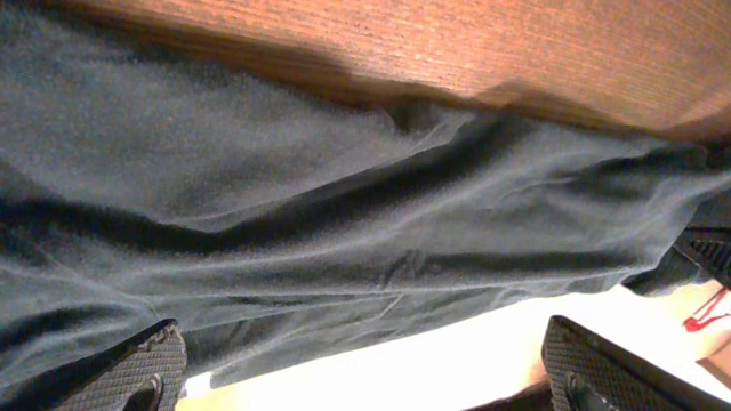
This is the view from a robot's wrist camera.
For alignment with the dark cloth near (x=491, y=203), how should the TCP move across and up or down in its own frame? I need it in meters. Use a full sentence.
To center the dark cloth near (x=491, y=203) on the tool axis, the gripper moves 0.080 m to the right and 0.031 m down.
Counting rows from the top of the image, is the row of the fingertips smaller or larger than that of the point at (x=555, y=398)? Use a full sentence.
The row number is smaller for the fingertips.
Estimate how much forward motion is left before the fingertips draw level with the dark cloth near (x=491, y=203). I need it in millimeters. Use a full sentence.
Projected onto the approach axis, the distance from the fingertips to the dark cloth near (x=491, y=203) comes to 144 mm.
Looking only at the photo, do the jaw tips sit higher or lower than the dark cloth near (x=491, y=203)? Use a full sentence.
The jaw tips are lower in the photo.
